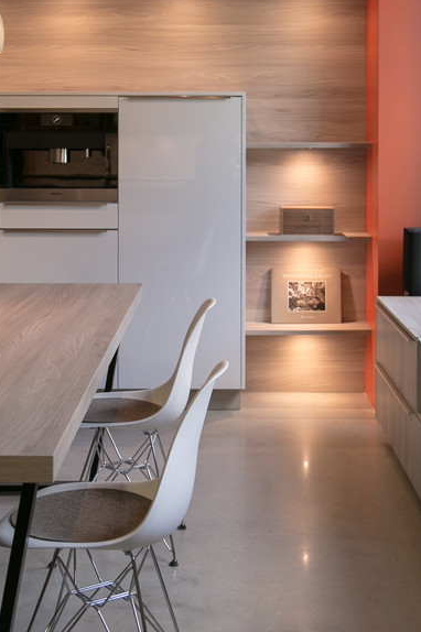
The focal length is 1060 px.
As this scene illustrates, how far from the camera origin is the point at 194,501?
4445mm

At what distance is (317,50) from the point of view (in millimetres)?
6425

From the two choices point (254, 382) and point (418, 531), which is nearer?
point (418, 531)

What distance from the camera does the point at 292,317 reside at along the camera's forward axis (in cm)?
653

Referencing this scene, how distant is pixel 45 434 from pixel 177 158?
392cm

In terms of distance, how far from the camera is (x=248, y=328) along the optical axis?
6.36 meters

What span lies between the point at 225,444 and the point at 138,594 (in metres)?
2.74

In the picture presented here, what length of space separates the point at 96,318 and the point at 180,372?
0.40 m

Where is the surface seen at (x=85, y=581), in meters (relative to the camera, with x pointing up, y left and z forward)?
(-0.88, 0.41, 3.51)

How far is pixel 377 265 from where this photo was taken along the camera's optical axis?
6.11 meters

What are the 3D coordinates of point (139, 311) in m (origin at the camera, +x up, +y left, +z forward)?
(0.03, 0.41, 6.07)

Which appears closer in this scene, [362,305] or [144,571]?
[144,571]

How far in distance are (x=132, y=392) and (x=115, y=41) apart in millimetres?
3074

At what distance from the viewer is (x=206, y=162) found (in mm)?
5958

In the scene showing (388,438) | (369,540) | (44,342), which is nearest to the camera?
(44,342)

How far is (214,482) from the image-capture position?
4718mm

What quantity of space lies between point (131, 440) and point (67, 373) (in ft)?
8.93

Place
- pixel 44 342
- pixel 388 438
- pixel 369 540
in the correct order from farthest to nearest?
pixel 388 438 > pixel 369 540 > pixel 44 342

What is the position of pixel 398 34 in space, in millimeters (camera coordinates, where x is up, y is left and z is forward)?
(1601, -1068, 5986)

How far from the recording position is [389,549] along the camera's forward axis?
3.86 metres

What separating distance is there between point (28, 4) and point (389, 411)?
10.9 feet

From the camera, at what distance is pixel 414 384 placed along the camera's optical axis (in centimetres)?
435

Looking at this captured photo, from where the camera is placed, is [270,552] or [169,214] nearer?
[270,552]
